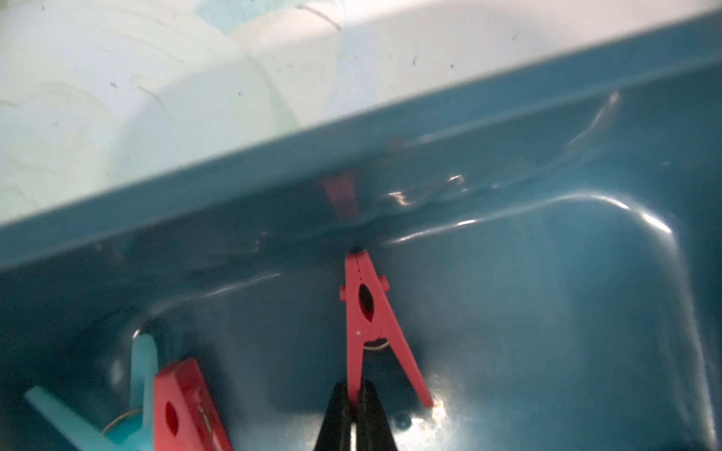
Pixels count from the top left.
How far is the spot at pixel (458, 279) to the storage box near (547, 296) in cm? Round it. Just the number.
3

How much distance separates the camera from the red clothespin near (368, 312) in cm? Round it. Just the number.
9

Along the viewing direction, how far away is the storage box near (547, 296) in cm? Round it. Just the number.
9

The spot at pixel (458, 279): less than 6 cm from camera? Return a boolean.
false

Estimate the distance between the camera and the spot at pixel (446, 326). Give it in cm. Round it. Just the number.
9

